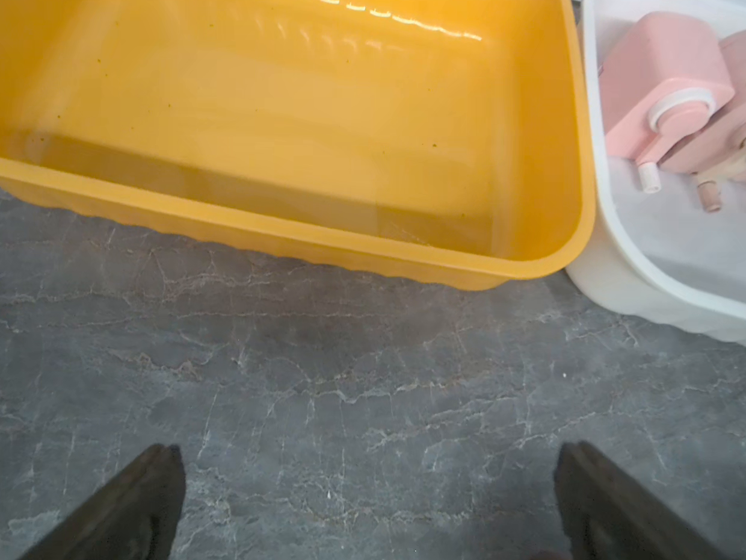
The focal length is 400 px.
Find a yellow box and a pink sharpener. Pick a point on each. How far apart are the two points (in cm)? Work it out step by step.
Yellow box: at (216, 55), depth ≈ 30.2 cm
Pink sharpener: at (665, 83), depth ≈ 25.7 cm
Difference in the image plane ≈ 30.5 cm
Depth difference = 30.2 - 25.7 = 4.5 cm
Straight-line distance = √(difference in the image plane² + depth difference²) = √(30.5² + 4.5²) = 30.8 cm
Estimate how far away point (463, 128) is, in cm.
30.9
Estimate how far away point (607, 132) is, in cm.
29.9
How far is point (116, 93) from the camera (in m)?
0.276
